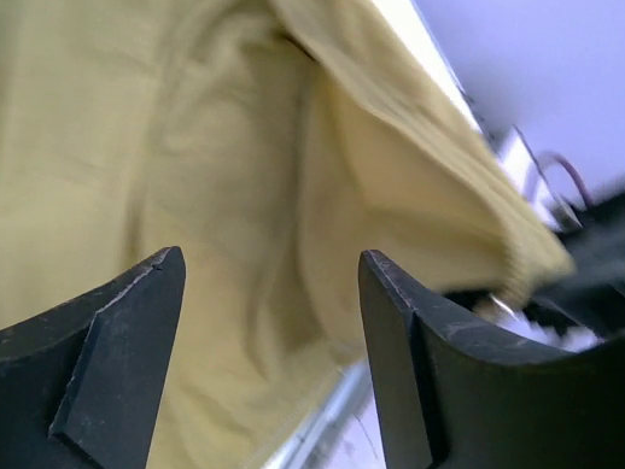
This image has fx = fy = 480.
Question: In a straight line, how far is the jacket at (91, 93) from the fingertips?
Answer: The jacket at (91, 93) lies roughly 17 centimetres from the fingertips.

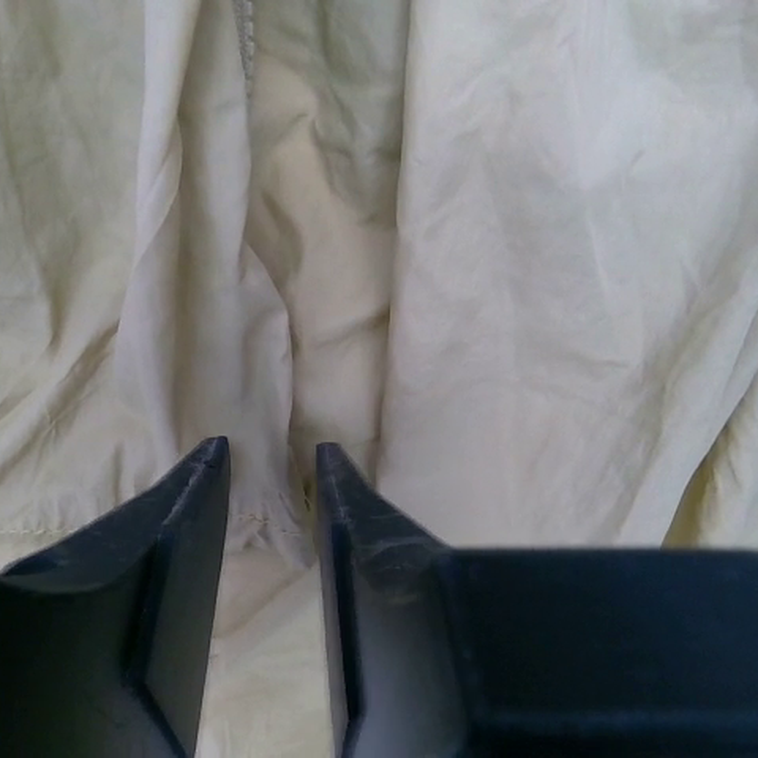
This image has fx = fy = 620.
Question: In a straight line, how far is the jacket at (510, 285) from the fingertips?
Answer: The jacket at (510, 285) lies roughly 7 centimetres from the fingertips.

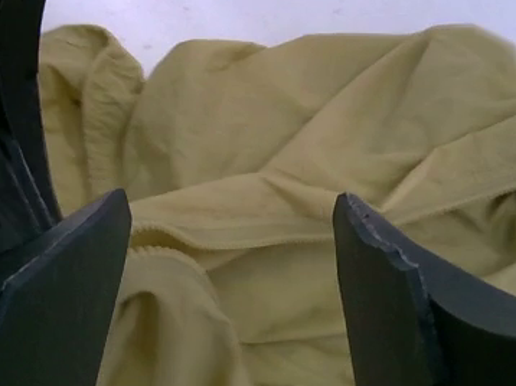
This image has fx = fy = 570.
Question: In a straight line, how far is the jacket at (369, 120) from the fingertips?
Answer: The jacket at (369, 120) lies roughly 22 centimetres from the fingertips.

